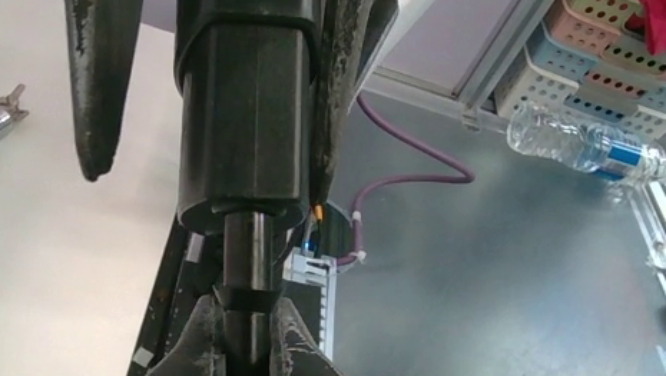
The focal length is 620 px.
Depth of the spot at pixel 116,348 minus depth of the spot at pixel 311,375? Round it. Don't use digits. thirty-three centimetres
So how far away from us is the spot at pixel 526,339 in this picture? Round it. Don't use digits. fifty-seven centimetres
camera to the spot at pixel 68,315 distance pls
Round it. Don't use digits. forty-two centimetres
